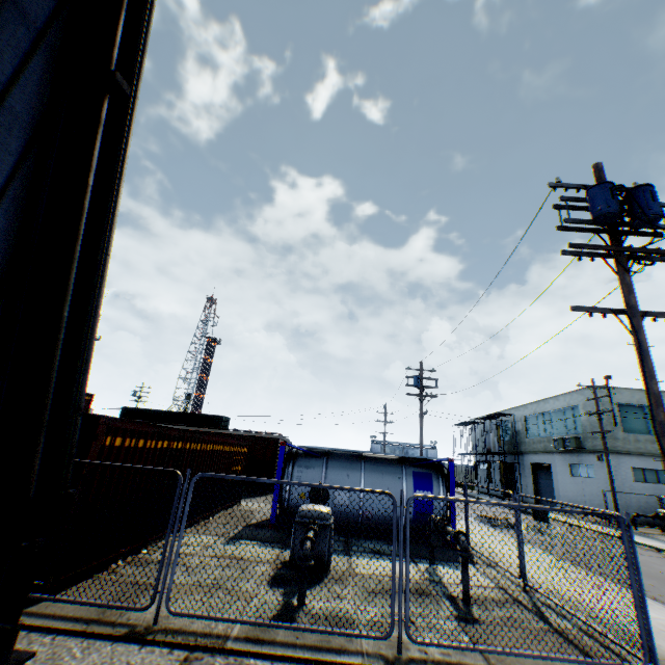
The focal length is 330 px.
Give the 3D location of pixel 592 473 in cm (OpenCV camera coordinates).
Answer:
(2099, 1135, 2681)

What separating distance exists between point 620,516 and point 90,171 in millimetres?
9438

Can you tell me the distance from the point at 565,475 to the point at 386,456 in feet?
84.0

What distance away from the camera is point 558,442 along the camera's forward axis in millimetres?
29688

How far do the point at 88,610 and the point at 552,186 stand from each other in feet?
41.3

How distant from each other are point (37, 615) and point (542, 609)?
30.7 feet

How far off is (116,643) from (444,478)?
11696 mm

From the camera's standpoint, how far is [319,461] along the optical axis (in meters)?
13.3

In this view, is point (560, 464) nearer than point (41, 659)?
No

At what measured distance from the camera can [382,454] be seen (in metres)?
14.1

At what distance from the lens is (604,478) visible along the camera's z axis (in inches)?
1001

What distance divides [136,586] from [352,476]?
8.05 metres

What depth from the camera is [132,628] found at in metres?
4.95

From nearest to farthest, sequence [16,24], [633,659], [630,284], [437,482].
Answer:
[16,24] → [633,659] → [630,284] → [437,482]

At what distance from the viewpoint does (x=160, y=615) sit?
538 cm

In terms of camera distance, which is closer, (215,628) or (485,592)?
(215,628)

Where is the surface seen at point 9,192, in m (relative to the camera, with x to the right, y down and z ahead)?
(-3.02, -1.31, 3.11)

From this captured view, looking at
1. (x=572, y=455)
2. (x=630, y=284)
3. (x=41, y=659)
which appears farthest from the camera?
(x=572, y=455)

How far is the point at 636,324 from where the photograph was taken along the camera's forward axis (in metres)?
6.66

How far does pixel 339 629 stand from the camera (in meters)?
5.10

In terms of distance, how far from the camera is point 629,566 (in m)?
5.33

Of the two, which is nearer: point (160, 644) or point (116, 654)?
point (116, 654)

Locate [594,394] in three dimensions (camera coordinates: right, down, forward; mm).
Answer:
(19677, 4637, 24938)
